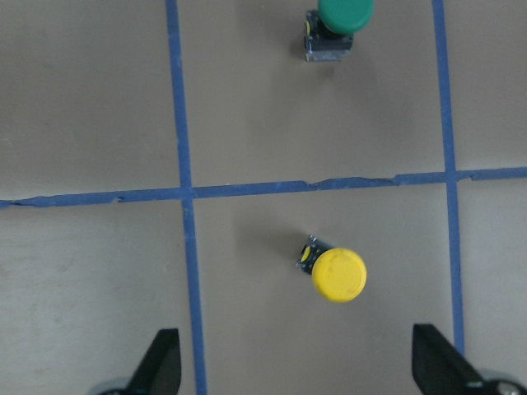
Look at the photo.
What's the approach-axis offset to the yellow button at column 339, row 269 from the fingertips, in m?
Answer: 0.107 m
In which direction and by how much should the end effector translate sideways to align with the yellow button at column 339, row 269, in m?
Answer: 0.040 m right
